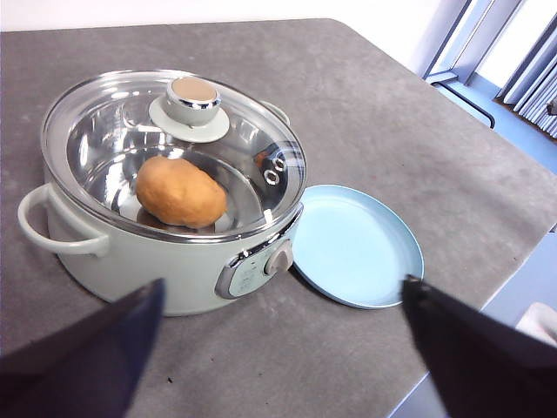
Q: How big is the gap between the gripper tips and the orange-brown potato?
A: The gap between the jaw tips and the orange-brown potato is about 26.7 centimetres.
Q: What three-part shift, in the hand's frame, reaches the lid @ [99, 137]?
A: Reaching the lid @ [99, 137] means the fingers travel 18.4 centimetres to the left, 0.1 centimetres up and 28.0 centimetres forward.
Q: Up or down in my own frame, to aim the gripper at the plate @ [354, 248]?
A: In the gripper's own frame, the vertical direction toward the plate @ [354, 248] is down.
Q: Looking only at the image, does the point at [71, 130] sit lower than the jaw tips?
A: No.
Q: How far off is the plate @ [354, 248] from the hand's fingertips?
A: Distance from the fingertips to the plate @ [354, 248]: 41.0 centimetres.
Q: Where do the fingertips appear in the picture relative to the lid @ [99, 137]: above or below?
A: The fingertips appear below the lid @ [99, 137] in the picture.
